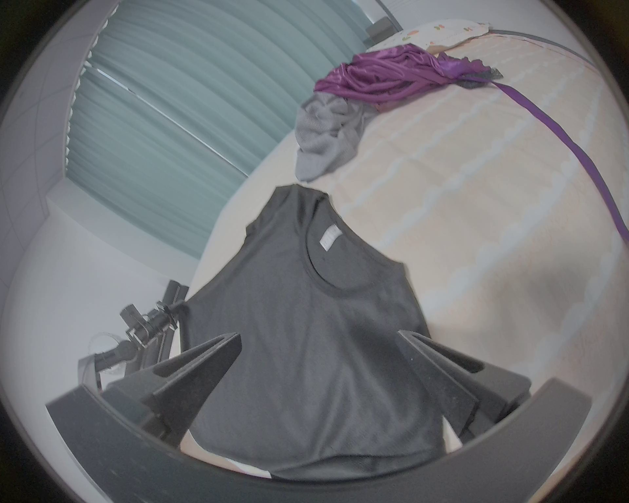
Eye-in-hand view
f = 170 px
Which is closer to where the photo was taken from, the spot at (267,383) or the spot at (410,113)? Reply in plain English. The nearer one is the spot at (267,383).
How far into the scene is the spot at (241,315), counting from the camera, in inches? Reply in plain English. It's 11.0in away.
The spot at (225,271) — depth, in inches? Reply in plain English. 17.2in, roughly.
distance from camera to the spot at (211,133), in inches? Reply in plain English. The depth is 45.4in.
Estimate the camera's range to the spot at (228,364). Use inches. Reply in plain English. 3.0in, roughly.
camera to the spot at (371,218) distance pls
Use inches. Reply in plain English. Its depth is about 7.4in.
